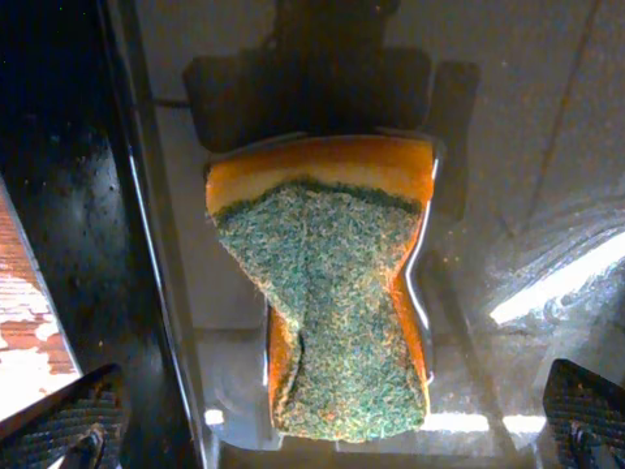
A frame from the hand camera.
Please report the distance between the lens and point (503, 94).
[1] 0.068 metres
[2] 0.108 metres
2
Distance from camera to point (413, 224): does it exceed 0.2 metres?
[1] No
[2] Yes
1
Of point (449, 143) and point (425, 275), which is a longer way from the camera?
[1] point (449, 143)
[2] point (425, 275)
2
